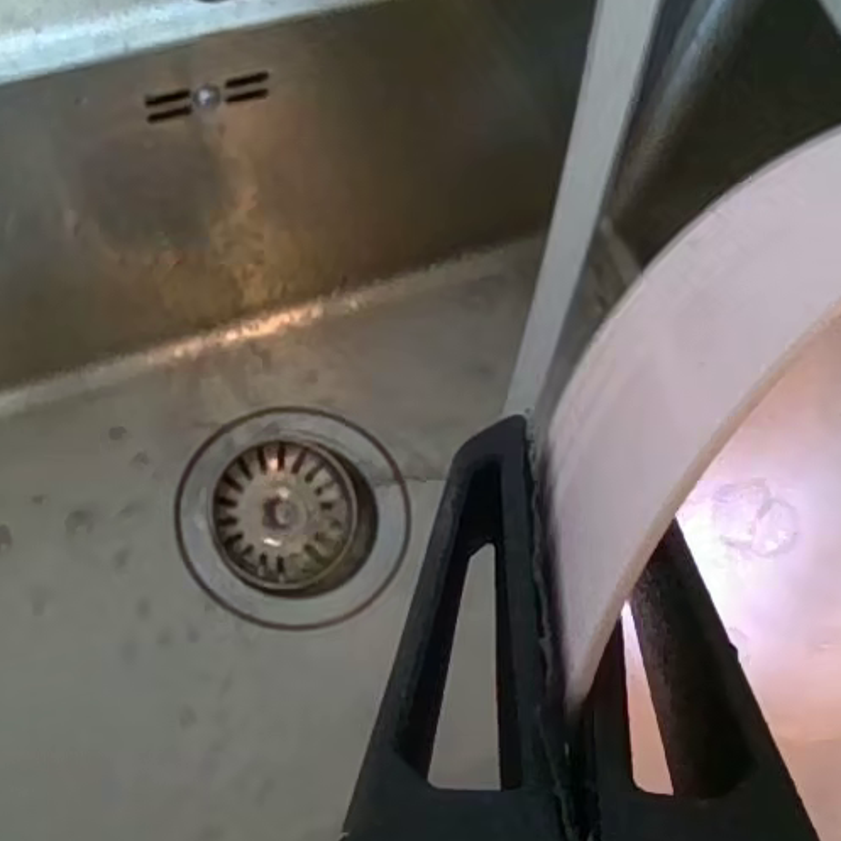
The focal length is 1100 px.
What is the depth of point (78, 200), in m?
0.467
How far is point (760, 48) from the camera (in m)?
0.502
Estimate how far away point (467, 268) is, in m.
0.637
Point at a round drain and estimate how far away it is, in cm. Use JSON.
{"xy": [295, 508], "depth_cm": 57.4}
